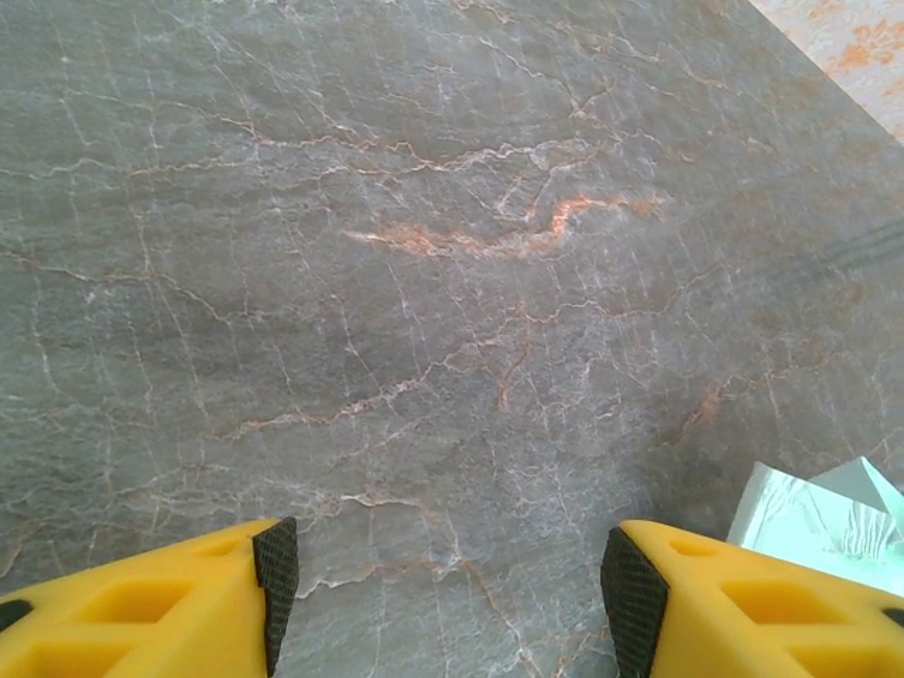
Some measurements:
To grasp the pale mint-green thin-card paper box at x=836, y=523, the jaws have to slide right.
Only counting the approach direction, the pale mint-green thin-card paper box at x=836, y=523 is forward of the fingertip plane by 7 cm.
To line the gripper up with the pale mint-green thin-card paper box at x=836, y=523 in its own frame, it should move 13 cm to the right and 6 cm down.
